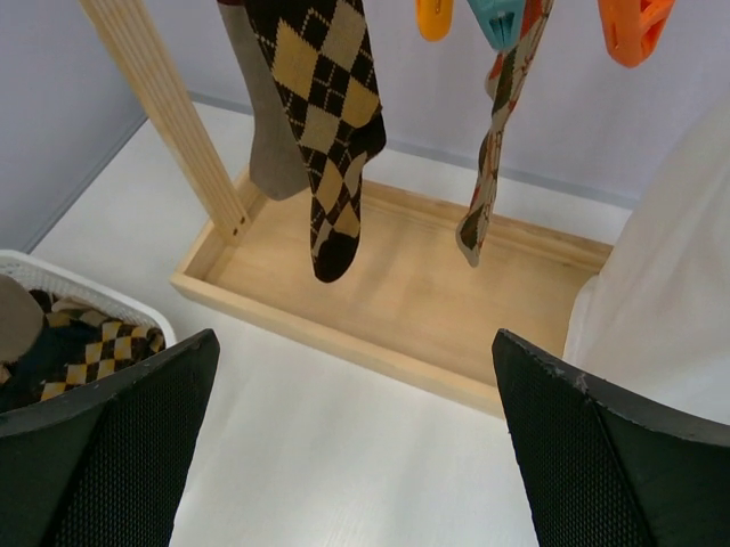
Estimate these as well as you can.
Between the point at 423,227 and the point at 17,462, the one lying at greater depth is the point at 423,227.
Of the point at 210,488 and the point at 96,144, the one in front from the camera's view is the point at 210,488.
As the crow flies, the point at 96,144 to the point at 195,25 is 29 cm.
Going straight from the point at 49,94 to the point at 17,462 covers 84 cm.
